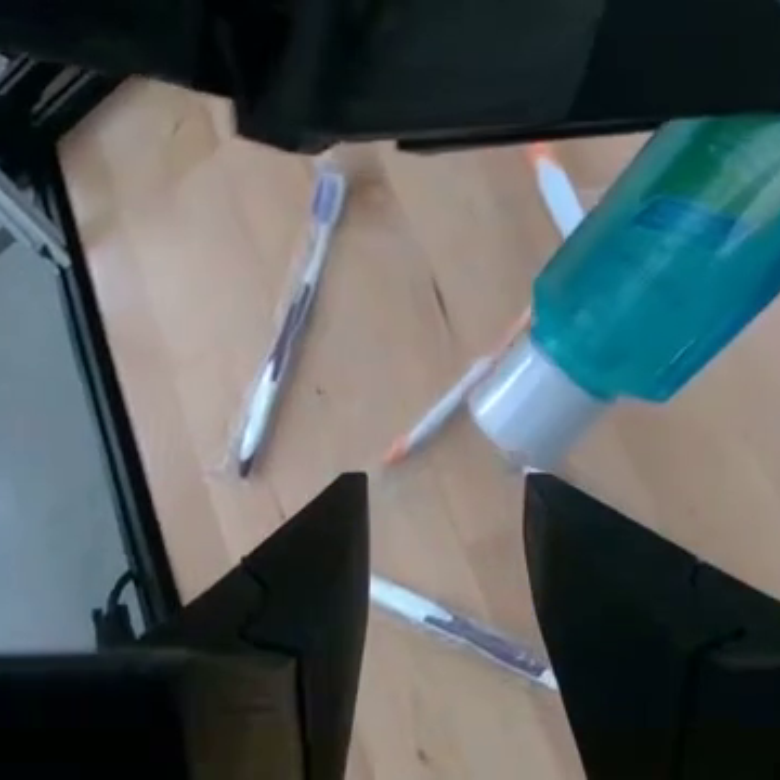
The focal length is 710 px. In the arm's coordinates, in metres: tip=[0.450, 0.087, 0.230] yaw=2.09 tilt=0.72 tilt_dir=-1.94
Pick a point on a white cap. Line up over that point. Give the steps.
White cap: at (534, 408)
Going straight down, the gripper lands at: (670, 510)
Gap right in the image: about 0.006 m, after correcting for the viewing angle (in raw pixels, the point is left of the landing spot)
Gap up in the image: about 0.017 m
Image right, in the arm's axes = (cos(yaw), sin(yaw)) = (cos(2.09), sin(2.09)) = (-0.496, 0.868)
Image up, in the arm's axes = (-sin(yaw), cos(yaw)) = (-0.868, -0.496)
Move = gap right * image right + gap up * image up = 0.006 * (-0.496, 0.868) + 0.017 * (-0.868, -0.496) = (-0.018, -0.003) m
Target = tip + move = (0.450, 0.087) + (-0.018, -0.003) = (0.432, 0.084) m
Distance to move = sqrt((-0.018)^2 + (-0.003)^2) = 0.018 m
Lined up before the move (within 0.02 m)? 0.018 < 0.02, so yes
